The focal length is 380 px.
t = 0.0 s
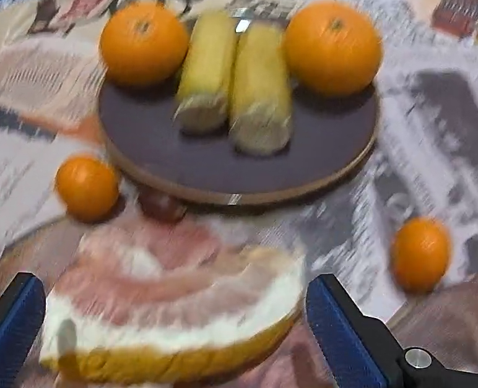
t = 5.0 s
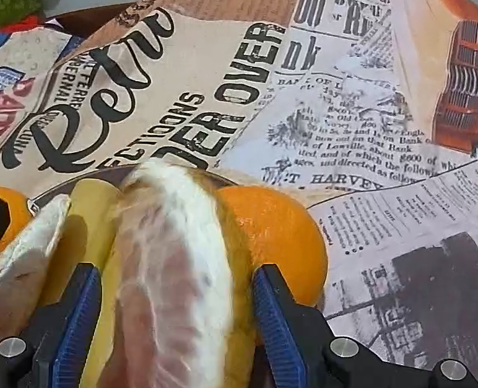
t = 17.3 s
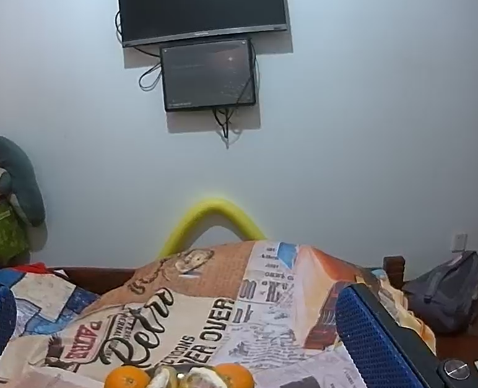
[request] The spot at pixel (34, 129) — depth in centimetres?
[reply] Around 171.0 centimeters
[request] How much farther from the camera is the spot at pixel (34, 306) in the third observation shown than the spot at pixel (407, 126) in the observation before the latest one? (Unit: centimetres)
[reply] 74.3 centimeters
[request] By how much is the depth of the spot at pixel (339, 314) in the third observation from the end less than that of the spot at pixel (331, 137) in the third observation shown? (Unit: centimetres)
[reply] 155.9 centimeters
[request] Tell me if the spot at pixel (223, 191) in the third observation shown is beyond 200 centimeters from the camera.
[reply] No
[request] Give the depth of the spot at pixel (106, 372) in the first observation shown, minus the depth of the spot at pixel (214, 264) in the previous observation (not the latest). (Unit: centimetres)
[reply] 2.2 centimeters
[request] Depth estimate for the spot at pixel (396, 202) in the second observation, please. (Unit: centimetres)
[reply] Around 21.6 centimeters
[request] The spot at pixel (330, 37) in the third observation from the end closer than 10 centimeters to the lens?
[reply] No
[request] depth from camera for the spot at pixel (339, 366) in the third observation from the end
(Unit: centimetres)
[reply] Around 9.2 centimeters
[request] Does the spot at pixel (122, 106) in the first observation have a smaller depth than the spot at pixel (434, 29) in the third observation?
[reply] Yes
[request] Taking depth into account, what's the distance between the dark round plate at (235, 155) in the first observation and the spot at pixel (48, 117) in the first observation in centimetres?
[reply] Around 13.9 centimeters
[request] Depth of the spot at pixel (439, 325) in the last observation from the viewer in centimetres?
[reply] Around 139.1 centimeters
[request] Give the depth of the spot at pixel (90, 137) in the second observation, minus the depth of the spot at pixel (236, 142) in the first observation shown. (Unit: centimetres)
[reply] 7.7 centimeters
